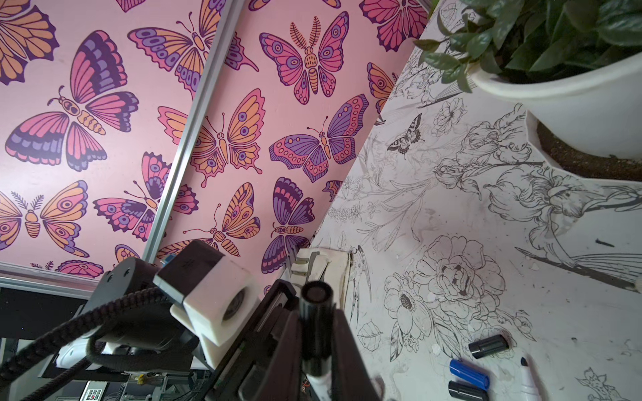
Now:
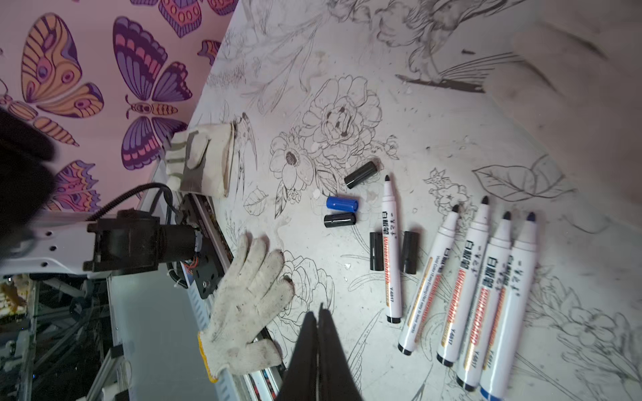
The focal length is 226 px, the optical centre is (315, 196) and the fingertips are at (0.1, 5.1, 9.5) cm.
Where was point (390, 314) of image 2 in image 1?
out of view
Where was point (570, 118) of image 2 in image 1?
out of view
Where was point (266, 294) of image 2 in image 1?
out of view
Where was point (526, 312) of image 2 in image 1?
out of view
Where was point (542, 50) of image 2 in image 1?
out of view
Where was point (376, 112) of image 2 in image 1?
[498, 280]
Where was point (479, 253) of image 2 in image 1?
out of view
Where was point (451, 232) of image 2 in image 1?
out of view
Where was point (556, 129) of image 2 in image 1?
out of view
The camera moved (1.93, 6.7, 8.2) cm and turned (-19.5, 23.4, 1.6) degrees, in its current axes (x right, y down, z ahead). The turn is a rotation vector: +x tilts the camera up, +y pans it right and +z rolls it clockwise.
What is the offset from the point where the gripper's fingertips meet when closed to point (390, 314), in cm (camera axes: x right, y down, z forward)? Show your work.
Match in image 1: out of view, so can't triangulate
Depth by eye ≈ 20.2 cm
Right of the camera ≈ 6.7 cm
Down from the camera ≈ 9.9 cm
From the fingertips = (right, down, depth) − fingertips = (6.7, 9.9, 20.2) − (0.1, 5.1, 9.5) = (6.6, 4.8, 10.7) cm
Is that point where the fingertips would close? no
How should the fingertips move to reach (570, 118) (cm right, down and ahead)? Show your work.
Match in image 1: out of view, so can't triangulate
Depth by eye ≈ 15.2 cm
Right of the camera ≈ 17.2 cm
Down from the camera ≈ -4.9 cm
From the fingertips = (right, down, depth) − fingertips = (17.2, -4.9, 15.2) − (0.1, 5.1, 9.5) = (17.1, -10.0, 5.7) cm
Is that point where the fingertips would close? no
